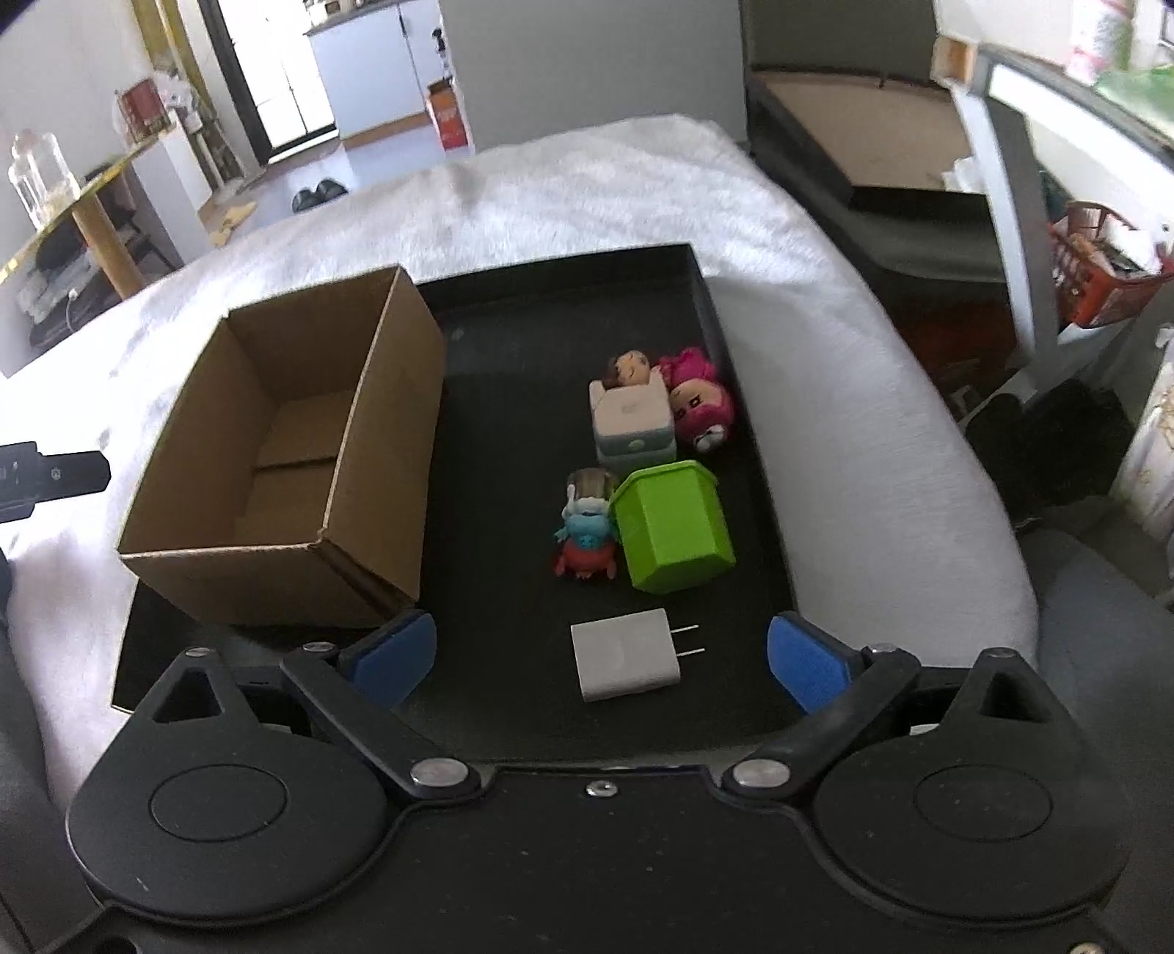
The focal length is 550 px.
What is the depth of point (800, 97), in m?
0.544
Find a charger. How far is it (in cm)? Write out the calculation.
Pixel: (628, 655)
Edge pixels: (576, 665), (674, 645)
Span in pixels = sqrt((674 - 576)**2 + (665 - 645)**2) = 100 px
Actual span ~ 4.3 cm
Depth = focal length * actual span / span in pixels = 550 * 4.3 / 100 = 23.6 cm
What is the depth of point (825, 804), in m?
0.049
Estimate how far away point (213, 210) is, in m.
2.026
